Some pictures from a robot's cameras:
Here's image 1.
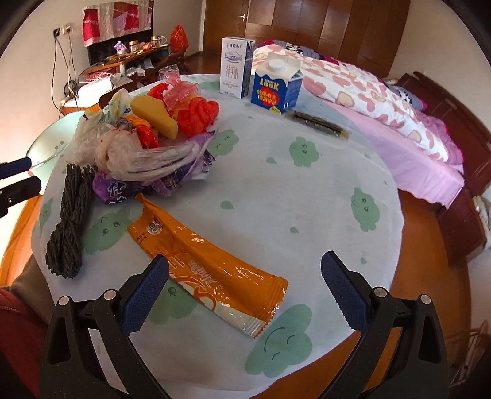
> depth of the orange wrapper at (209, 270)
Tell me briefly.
About 0.133m from the camera.
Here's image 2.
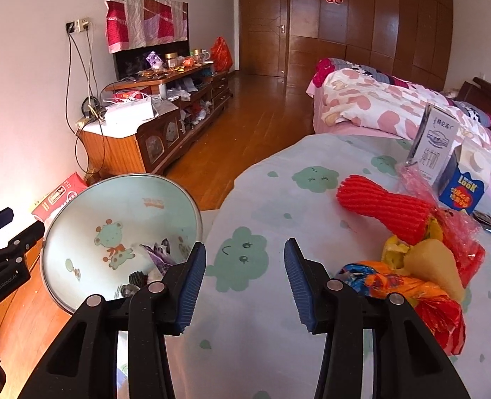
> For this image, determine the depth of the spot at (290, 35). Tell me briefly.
Looks like 2.496m.
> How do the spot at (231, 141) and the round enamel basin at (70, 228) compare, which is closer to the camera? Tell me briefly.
the round enamel basin at (70, 228)
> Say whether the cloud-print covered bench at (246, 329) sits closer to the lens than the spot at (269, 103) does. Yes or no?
Yes
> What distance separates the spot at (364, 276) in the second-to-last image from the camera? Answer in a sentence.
The depth is 0.151m.
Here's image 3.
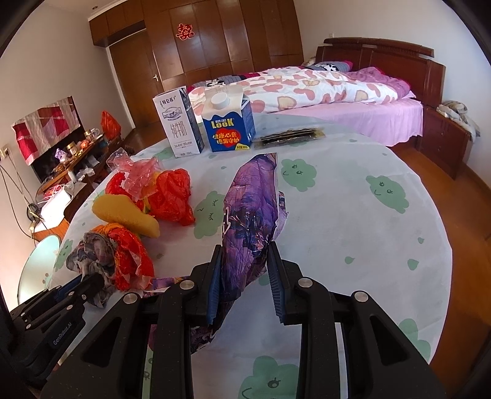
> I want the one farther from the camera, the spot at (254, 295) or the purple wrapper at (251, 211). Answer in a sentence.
The spot at (254, 295) is deeper.
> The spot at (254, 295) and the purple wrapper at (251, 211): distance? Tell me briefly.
About 0.071m, straight-line.
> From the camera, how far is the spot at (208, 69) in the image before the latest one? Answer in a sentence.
I'd estimate 1.569m.
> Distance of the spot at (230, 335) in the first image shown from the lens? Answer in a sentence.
It's about 0.115m away.
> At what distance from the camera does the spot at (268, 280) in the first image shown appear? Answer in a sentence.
I'd estimate 0.124m.
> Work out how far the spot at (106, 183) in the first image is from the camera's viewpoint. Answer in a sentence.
I'd estimate 0.164m.
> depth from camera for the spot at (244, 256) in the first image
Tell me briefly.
Estimated at 0.161m.
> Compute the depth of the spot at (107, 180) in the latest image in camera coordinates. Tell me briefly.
Maybe 0.342m.
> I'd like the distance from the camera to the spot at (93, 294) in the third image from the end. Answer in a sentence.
It's about 0.112m away.
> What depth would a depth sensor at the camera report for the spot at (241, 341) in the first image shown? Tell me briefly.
Close to 0.113m.
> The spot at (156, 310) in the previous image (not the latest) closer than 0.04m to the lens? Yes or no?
No
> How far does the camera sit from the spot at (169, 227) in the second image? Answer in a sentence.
The camera is 0.346m from the spot at (169, 227) in the second image.
